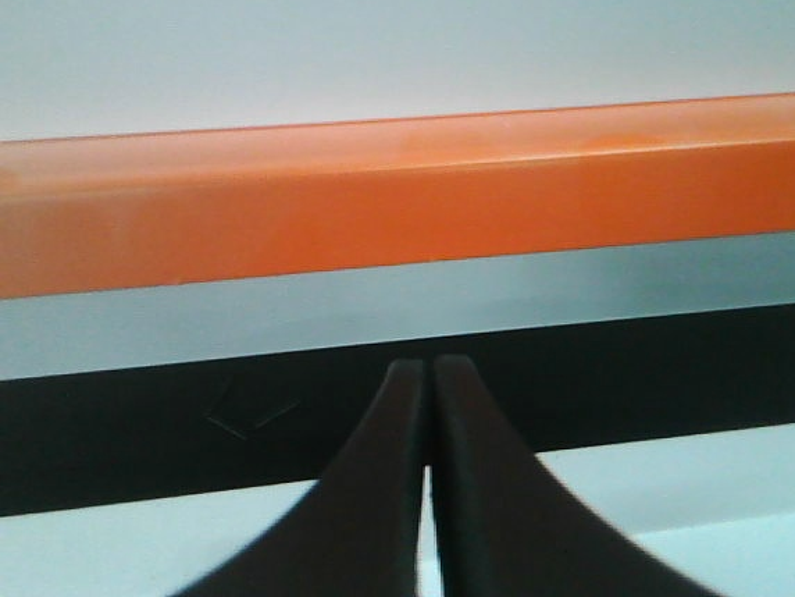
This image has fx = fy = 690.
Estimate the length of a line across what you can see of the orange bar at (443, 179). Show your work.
Real size: about 3.1 cm
Endpoints: (440, 118), (448, 257)
Size in the image = sqrt((448 - 440)^2 + (257 - 118)^2) = 139 px
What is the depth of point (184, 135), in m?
0.149
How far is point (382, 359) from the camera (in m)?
0.289
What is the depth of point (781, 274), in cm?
19.4
